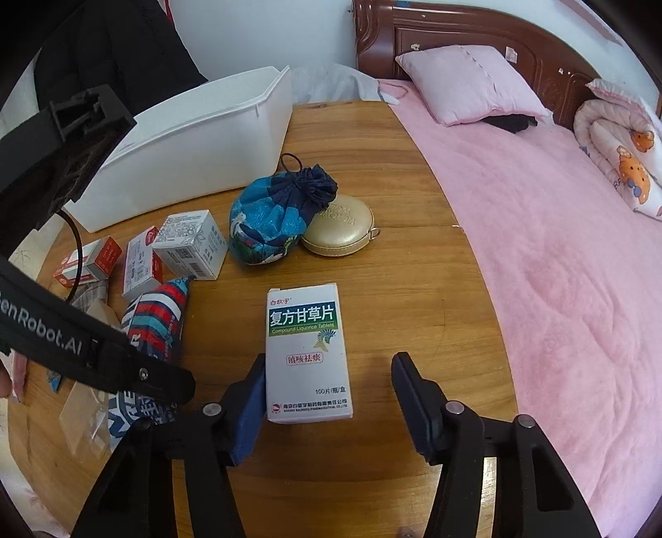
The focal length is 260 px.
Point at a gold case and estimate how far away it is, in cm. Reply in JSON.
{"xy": [341, 230], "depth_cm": 16.0}
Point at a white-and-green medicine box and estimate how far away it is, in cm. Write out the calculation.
Pixel: (307, 352)
Edges: (265, 358), (346, 350)
Apparent size = √((346 − 265)² + (358 − 350)²) = 81 px
Actual size ≈ 3.5 cm
Depth = focal length × actual size / apparent size = 260 × 3.5 / 81 = 11.2 cm
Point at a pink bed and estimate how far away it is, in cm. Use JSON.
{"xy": [538, 248], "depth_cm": 30.4}
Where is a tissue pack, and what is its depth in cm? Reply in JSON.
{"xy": [155, 323], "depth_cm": 12.0}
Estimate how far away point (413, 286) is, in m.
0.15
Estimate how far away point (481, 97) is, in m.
0.45
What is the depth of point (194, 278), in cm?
16.6
